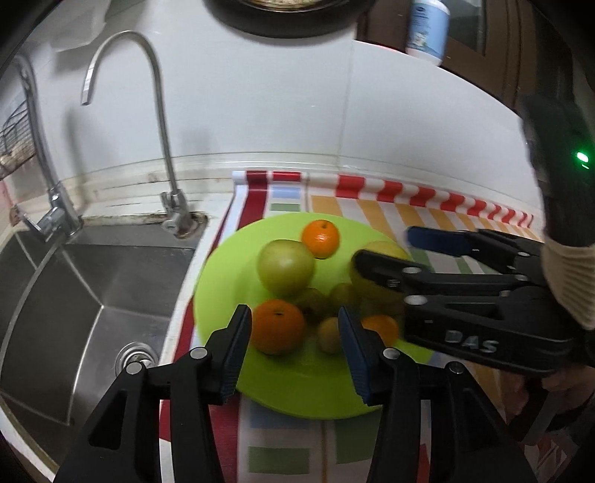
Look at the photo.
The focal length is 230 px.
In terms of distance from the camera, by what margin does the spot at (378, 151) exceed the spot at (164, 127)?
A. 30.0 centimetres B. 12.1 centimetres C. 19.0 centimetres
B.
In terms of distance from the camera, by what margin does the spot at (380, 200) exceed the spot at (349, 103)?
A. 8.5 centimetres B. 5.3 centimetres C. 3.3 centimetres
A.
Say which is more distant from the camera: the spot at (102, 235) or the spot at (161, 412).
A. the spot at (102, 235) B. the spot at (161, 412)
A.
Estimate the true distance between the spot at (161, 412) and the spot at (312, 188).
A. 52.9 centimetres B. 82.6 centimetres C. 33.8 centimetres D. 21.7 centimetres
C.
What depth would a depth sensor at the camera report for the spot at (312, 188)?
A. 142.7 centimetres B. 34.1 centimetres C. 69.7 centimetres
B.
